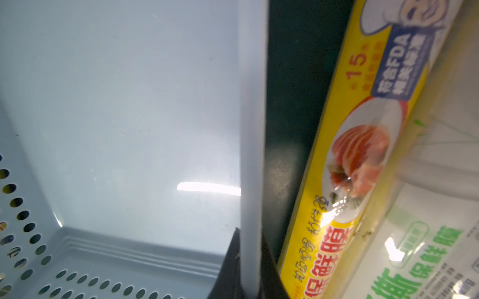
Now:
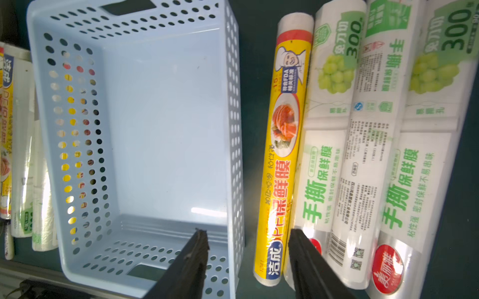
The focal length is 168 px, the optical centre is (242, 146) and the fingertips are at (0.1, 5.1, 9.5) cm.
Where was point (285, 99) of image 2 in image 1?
[379, 112]
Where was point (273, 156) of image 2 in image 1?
[321, 216]
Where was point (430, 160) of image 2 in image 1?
out of view
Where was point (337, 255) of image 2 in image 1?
out of view
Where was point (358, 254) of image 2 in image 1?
out of view
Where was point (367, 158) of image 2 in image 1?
out of view
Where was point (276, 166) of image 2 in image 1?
[325, 235]
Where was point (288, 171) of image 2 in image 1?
[345, 242]
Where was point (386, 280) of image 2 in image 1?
out of view
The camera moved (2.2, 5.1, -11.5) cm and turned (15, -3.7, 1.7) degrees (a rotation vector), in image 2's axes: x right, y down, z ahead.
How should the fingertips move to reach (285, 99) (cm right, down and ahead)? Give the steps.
Match in image 1: (379, 112)
Lens distortion: small
With the camera's turn undone = (379, 112) rotated by (-15, 3.7, -1.7) degrees = (394, 151)
Parallax in x = 394 − 285 = 109 px
Pixels from centre = 394 − 242 = 152 px
Depth = (focal length × move right − pixels from centre × move ahead) / parallax = (168 × 2.2 − 152 × (-11.5)) / 109 = (369.6 − (-1748)) / 109 = 2117.6 / 109 = 19.4 cm
Right of the camera ≈ 5.0 cm
Down from the camera ≈ -5.1 cm
From the fingertips = (right, down, depth) − fingertips = (5.0, -5.1, 19.4) − (0.1, 5.1, 9.5) = (4.9, -10.2, 9.9) cm
Between the fingers? no
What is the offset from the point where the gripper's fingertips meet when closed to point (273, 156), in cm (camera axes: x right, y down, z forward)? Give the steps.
Match in image 1: (321, 216)
Lens distortion: small
With the camera's turn undone = (321, 216) rotated by (-15, 3.7, -1.7) degrees = (353, 276)
Parallax in y = 276 − 156 = 120 px
Pixels from centre = 276 − 146 = 130 px
Depth = (focal length × move down − pixels from centre × move ahead) / parallax = (168 × 5.1 − 130 × (-11.5)) / 120 = (856.8 − (-1495)) / 120 = 2351.8 / 120 = 19.6 cm
Right of the camera ≈ 3.6 cm
Down from the camera ≈ 1.0 cm
From the fingertips = (right, down, depth) − fingertips = (3.6, 1.0, 19.6) − (0.1, 5.1, 9.5) = (3.5, -4.1, 10.1) cm
Between the fingers? no
